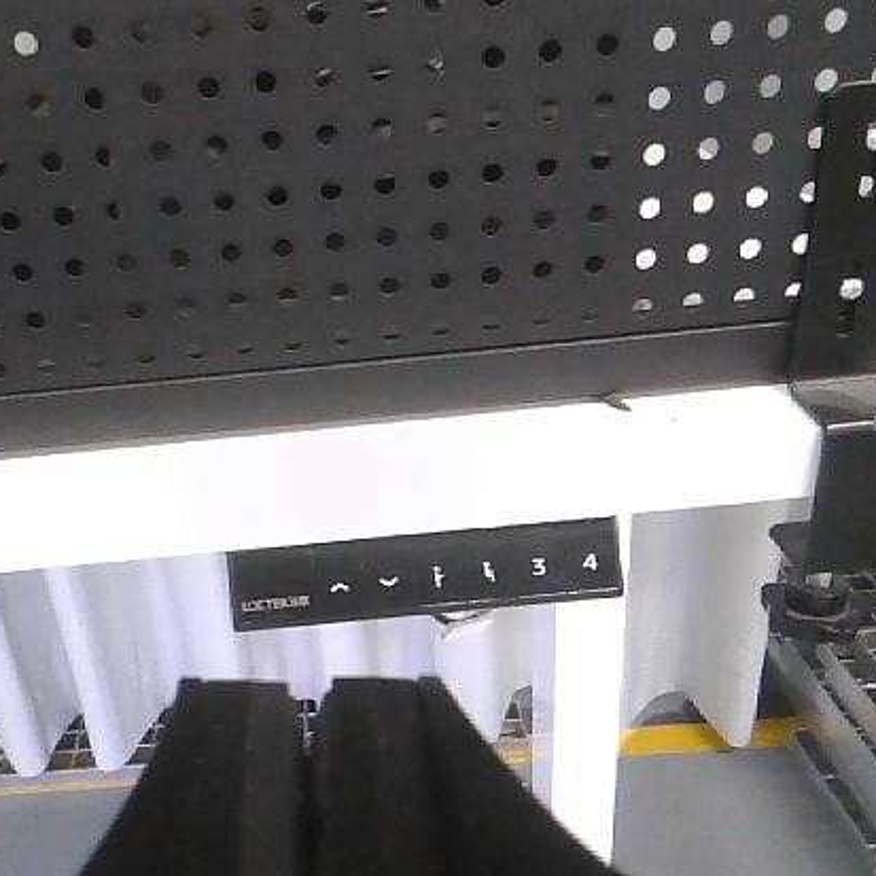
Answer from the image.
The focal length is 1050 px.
width across the height control panel @ (425, 575): 2.6 cm.
the height control panel @ (425, 575) maximum length: 12.8 cm.
